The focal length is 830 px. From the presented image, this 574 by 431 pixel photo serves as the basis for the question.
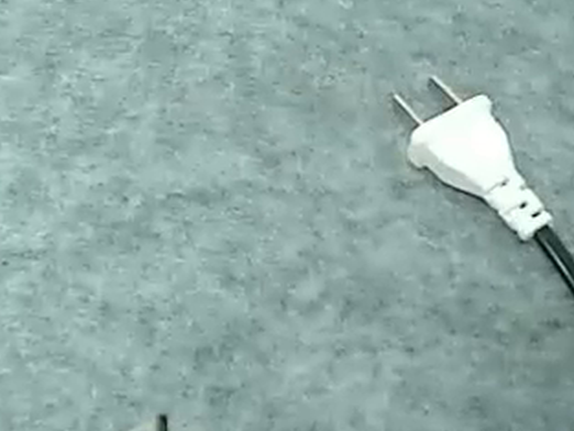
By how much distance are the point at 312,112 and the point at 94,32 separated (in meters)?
0.057

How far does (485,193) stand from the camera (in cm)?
18.9

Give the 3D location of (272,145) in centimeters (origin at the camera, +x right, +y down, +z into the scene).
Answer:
(-0.3, -1.6, 19.3)

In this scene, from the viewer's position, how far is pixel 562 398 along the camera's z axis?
0.568ft

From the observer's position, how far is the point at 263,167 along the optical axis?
0.190 metres

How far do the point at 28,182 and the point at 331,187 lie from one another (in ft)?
0.221

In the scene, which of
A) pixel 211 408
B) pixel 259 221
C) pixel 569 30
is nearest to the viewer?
pixel 211 408

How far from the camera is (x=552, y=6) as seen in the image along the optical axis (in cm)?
21.8

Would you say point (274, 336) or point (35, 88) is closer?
point (274, 336)

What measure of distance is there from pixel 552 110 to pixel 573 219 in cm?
2.8

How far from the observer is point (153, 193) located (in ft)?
0.606

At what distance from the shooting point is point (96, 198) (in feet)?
0.601

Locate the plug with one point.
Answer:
(470, 147)

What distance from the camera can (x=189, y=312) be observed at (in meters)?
0.172

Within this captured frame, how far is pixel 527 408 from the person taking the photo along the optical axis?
17.1 cm

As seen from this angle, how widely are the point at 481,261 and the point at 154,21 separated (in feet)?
0.317

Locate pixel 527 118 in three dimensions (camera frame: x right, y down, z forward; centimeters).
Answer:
(5.6, -2.3, 20.2)

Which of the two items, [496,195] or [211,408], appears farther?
[496,195]
